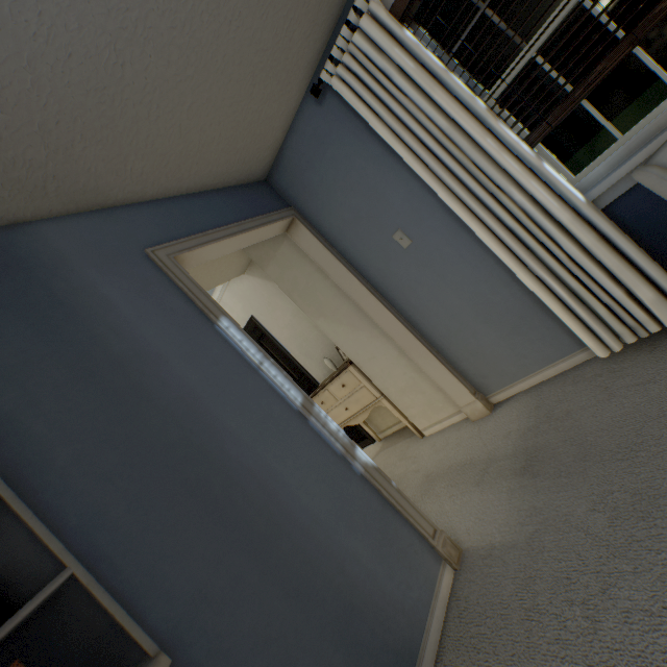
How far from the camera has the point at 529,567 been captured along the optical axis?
1.34m

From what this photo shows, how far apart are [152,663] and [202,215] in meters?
2.01

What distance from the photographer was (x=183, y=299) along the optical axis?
65.0 inches

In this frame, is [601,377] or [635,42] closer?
[635,42]

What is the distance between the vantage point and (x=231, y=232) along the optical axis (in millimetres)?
2078

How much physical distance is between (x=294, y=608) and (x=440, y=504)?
4.03ft

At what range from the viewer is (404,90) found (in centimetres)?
177

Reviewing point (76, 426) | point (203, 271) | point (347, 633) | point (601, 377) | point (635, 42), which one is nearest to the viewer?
point (76, 426)

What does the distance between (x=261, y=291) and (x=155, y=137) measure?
229 cm

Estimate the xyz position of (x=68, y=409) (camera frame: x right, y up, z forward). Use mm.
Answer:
(-922, -263, 1159)

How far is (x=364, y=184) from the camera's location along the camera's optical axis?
229 cm

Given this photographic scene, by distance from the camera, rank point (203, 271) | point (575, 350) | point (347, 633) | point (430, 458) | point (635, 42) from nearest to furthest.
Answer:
point (347, 633) → point (635, 42) → point (575, 350) → point (430, 458) → point (203, 271)

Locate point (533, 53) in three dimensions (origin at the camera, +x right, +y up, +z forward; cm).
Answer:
(99, 139, 166)

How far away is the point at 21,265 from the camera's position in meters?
1.34

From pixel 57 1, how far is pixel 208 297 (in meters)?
1.10

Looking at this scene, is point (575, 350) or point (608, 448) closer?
point (608, 448)

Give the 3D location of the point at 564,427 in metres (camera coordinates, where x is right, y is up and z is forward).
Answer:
(1.24, -0.51, 1.79)

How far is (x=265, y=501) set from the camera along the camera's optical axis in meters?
1.33

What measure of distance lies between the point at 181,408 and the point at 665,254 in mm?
2442

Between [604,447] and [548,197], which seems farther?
[548,197]

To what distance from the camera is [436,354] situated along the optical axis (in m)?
2.54

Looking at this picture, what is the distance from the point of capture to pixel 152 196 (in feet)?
6.17

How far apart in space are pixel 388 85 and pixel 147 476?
2167 mm
